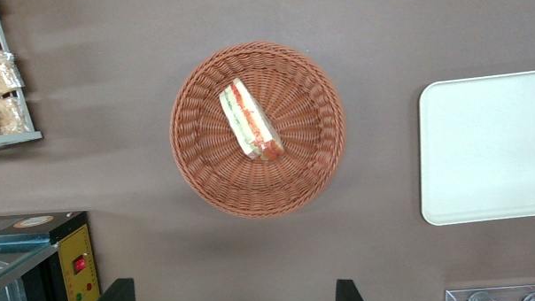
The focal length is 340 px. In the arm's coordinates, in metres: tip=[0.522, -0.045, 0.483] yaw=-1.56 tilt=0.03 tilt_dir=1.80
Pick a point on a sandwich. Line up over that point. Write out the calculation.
Sandwich: pixel (251, 120)
Where the gripper would land: (262, 159)
Offset right in the picture ~ -0.013 m
Offset up in the picture ~ 0.071 m
Picture right, in the arm's axes = (cos(yaw), sin(yaw)) = (cos(-1.56), sin(-1.56)) = (0.011, -1.000)
Picture up, in the arm's axes = (-sin(yaw), cos(yaw)) = (1.000, 0.011)
Move = offset right * picture right + offset up * picture up = -0.013 * (0.011, -1.000) + 0.071 * (1.000, 0.011) = (0.071, 0.014) m
Target = tip + move = (0.522, -0.045) + (0.071, 0.014) = (0.593, -0.031) m
Distance to move = sqrt(0.071**2 + 0.014**2) = 0.072 m
Lined up before the move (within 0.02 m)? 0.072 >= 0.02, so no
